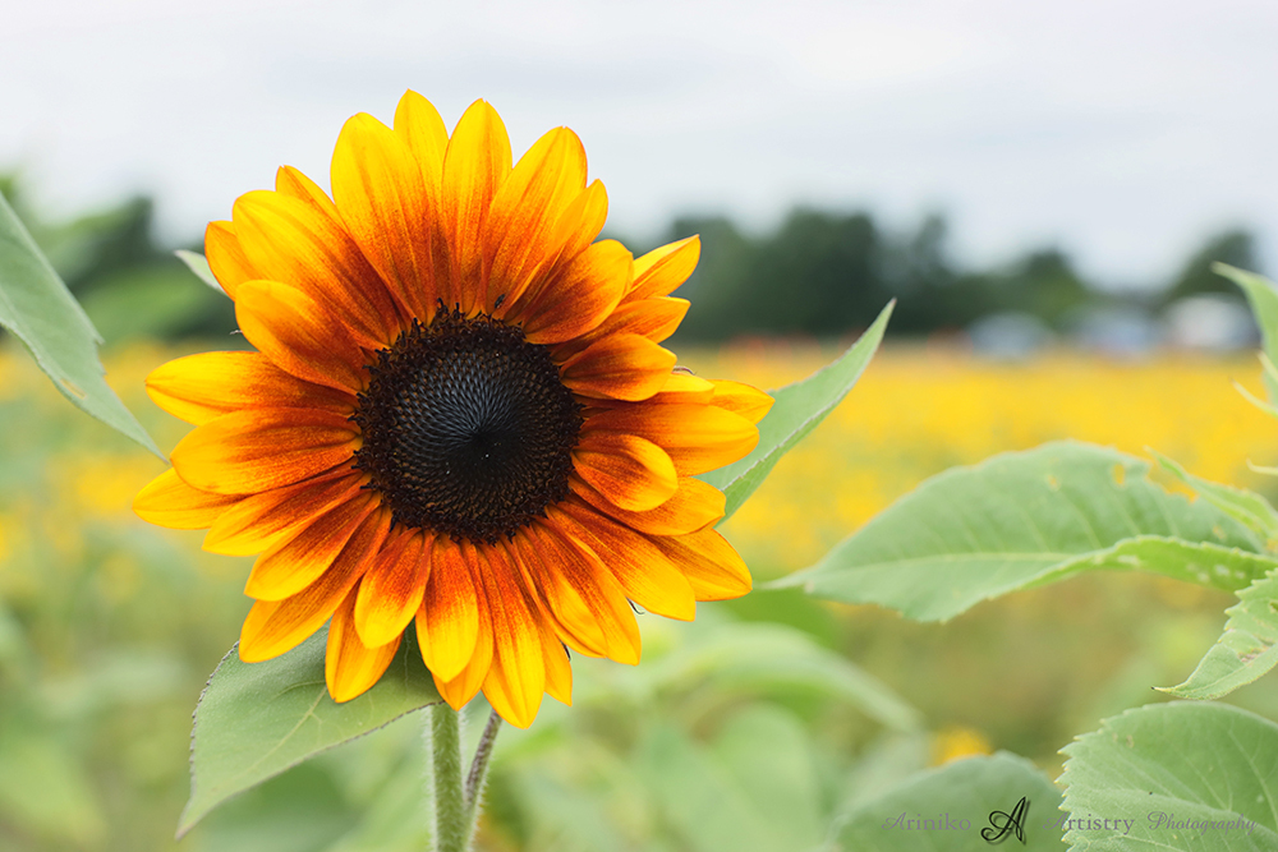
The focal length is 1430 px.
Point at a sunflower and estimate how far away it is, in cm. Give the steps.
Position in the image: (451, 419)
Edges: (293, 169), (615, 659)
Span in pixels = √((615 − 293)² + (659 − 169)²) = 586 px
Actual span ≈ 13.2 cm
Depth = focal length × actual span / span in pixels = 1430 × 13.2 / 586 = 32.2 cm
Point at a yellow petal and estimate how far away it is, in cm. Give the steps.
Position in the image: (386, 210)
Edges: (353, 118), (424, 319)
Span in pixels = √((424 − 353)² + (319 − 118)²) = 213 px
Actual span ≈ 4.8 cm
Depth = focal length × actual span / span in pixels = 1430 × 4.8 / 213 = 32.2 cm
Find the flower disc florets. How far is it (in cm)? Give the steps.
Position in the image: (467, 427)
Edges: (413, 325), (520, 524)
Span in pixels = √((520 − 413)² + (524 − 325)²) = 226 px
Actual span ≈ 5.4 cm
Depth = focal length × actual span / span in pixels = 1430 × 5.4 / 226 = 34.2 cm
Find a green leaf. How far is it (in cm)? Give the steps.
Position in the image: (1031, 533)
Edges: (775, 583), (1254, 533)
Span in pixels = √((1254 − 775)² + (583 − 533)²) = 482 px
Actual span ≈ 13.2 cm
Depth = focal length × actual span / span in pixels = 1430 × 13.2 / 482 = 39.2 cm
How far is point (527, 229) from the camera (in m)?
0.33
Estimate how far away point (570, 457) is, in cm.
34.1
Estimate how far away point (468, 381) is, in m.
0.34
